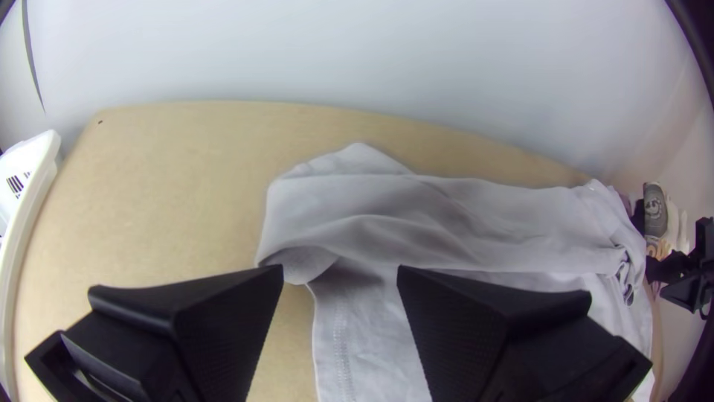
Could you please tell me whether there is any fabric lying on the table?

Yes, there is a piece of fabric lying on the table.

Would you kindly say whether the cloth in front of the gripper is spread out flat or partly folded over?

The cloth is partly folded over on itself.

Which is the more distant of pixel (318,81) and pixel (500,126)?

pixel (500,126)

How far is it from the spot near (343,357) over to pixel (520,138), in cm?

about 52.6 cm

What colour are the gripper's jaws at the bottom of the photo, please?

Black

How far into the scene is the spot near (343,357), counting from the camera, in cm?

about 12.3 cm

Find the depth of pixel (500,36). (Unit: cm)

about 26.0 cm

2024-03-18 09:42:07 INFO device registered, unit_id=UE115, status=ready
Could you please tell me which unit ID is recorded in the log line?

UE115

